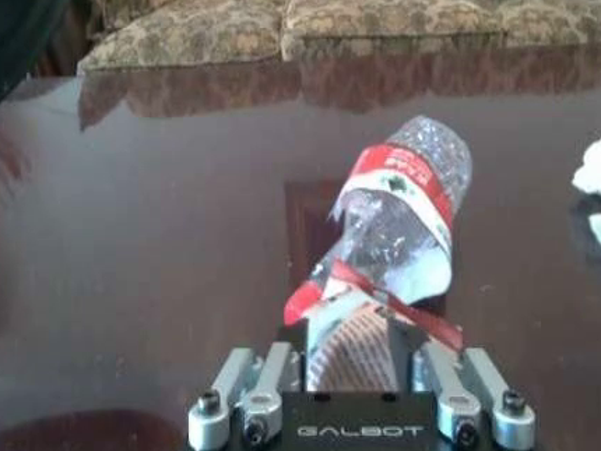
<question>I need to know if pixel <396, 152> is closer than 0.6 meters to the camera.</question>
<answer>Yes.</answer>
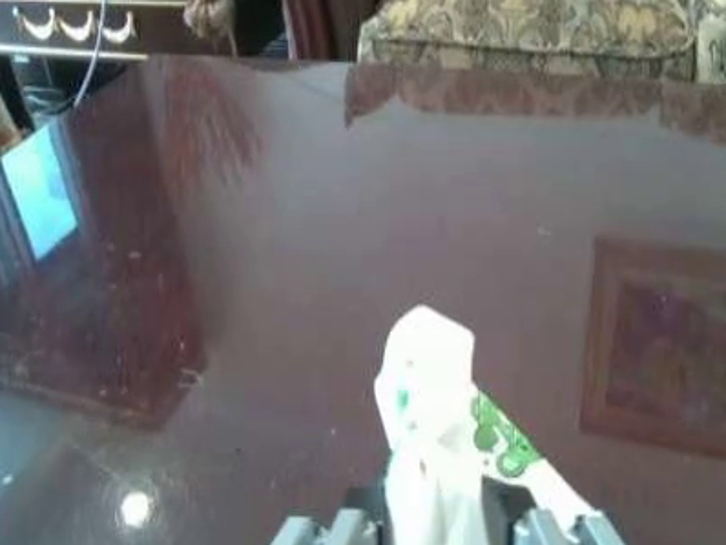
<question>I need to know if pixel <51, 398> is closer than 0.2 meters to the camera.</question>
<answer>No.</answer>
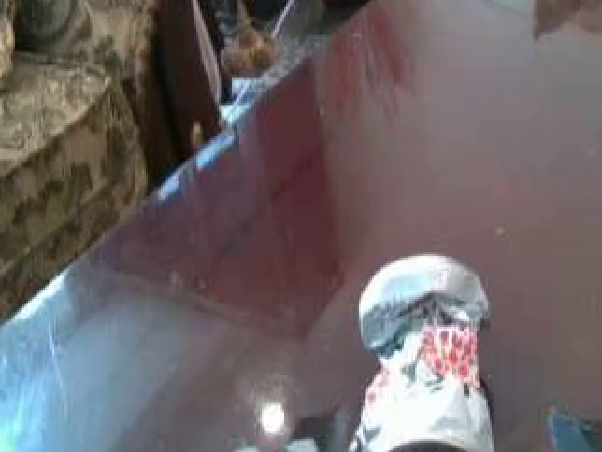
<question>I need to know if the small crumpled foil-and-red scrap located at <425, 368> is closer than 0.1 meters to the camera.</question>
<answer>No.</answer>
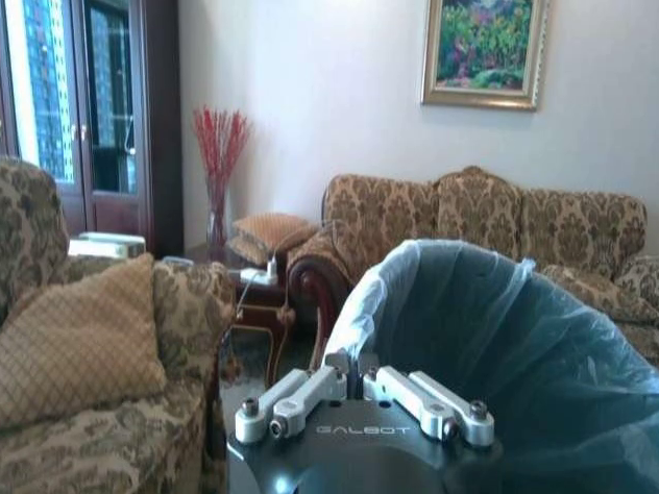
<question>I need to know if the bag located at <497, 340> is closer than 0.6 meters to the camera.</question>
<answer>Yes.</answer>
